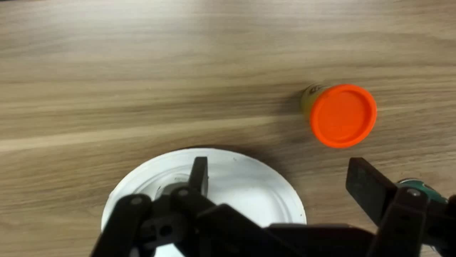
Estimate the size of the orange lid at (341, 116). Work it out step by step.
Physical span: about 5.2 cm
Opposite edges: (310, 116), (376, 116)
Span in the image = 376 - 310 = 66 px
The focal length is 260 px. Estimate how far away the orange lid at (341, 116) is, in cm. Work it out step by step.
Depth = focal length * physical span / span in the image = 260 * 5.2 / 66 = 20.5 cm
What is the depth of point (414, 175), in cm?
29.0
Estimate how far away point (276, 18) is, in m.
0.23
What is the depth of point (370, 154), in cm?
27.9
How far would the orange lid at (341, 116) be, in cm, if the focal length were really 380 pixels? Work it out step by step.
Depth = focal length * physical span / span in the image = 380 * 5.2 / 66 = 29.9 cm
